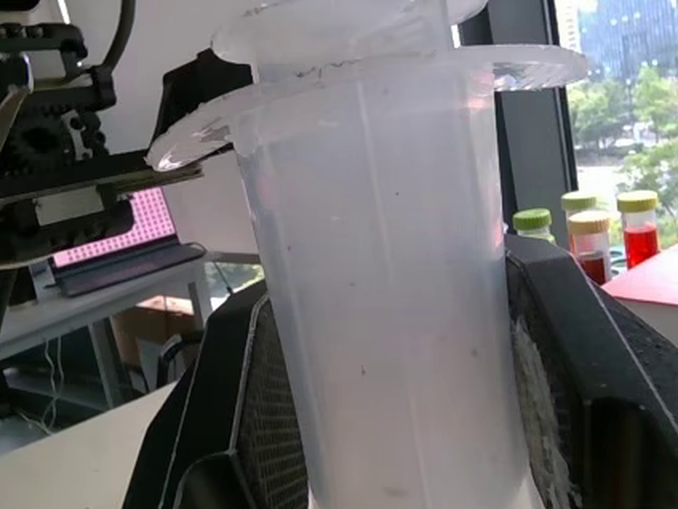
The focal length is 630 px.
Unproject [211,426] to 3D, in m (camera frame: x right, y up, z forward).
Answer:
(-0.014, -0.018, 0.068)

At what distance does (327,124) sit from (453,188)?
0.65 inches

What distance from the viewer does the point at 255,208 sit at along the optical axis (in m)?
0.082

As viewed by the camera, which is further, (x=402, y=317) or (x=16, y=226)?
(x=16, y=226)

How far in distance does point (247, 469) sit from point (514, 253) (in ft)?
0.148

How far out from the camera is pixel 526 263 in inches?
3.22

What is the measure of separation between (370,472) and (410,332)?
0.021 meters

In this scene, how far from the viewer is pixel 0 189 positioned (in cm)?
16.1

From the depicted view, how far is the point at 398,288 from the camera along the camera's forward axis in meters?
0.075

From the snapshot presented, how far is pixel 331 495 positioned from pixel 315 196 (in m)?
0.042

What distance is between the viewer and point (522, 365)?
8.2cm

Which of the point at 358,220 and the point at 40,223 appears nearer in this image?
the point at 358,220

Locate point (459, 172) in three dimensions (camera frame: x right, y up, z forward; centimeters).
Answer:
(1.4, 1.0, 7.5)

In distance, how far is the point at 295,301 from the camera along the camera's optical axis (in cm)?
8.1

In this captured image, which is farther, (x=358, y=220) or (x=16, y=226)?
(x=16, y=226)

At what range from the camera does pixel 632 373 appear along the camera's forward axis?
0.062 m

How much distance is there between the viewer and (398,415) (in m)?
0.079

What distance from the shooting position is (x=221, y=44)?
8.1cm

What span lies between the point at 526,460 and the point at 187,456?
4.7cm

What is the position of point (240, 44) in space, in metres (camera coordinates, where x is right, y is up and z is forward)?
(-0.012, 0.026, 0.079)

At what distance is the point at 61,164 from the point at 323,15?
11.8cm
